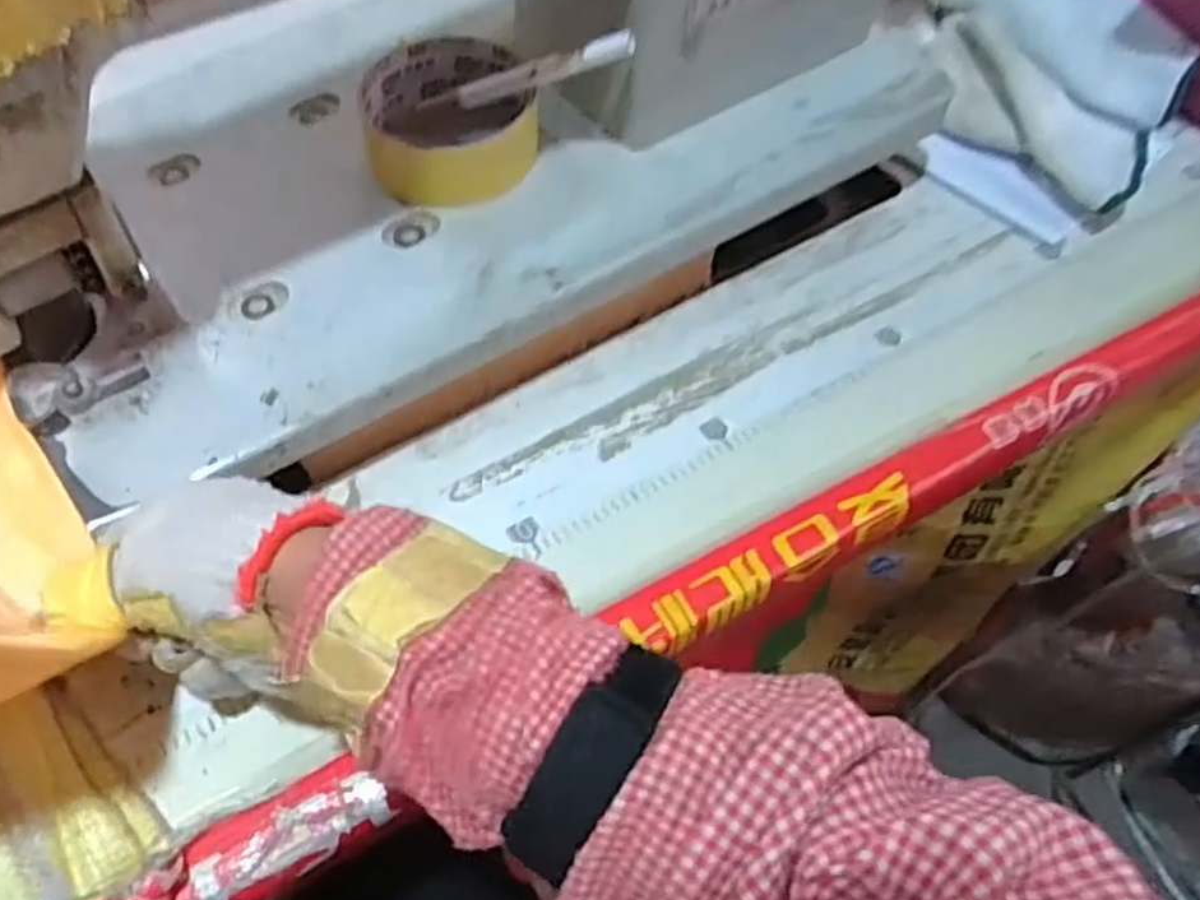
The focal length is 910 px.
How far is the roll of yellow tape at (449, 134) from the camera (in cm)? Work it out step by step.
Opposite edges: (363, 122), (539, 122)
Physical span across the view ≈ 8.1 cm
Apparent span = 539 - 363 = 176 px
Distance = focal length * physical span / apparent span = 910 * 8.1 / 176 = 41.9 cm
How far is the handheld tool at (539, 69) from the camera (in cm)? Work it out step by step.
Opposite edges: (420, 109), (635, 38)
Physical span across the view ≈ 10.0 cm
Apparent span = sqrt((635 - 420)^2 + (109 - 38)^2) = 226 px
Distance = focal length * physical span / apparent span = 910 * 10.0 / 226 = 40.3 cm
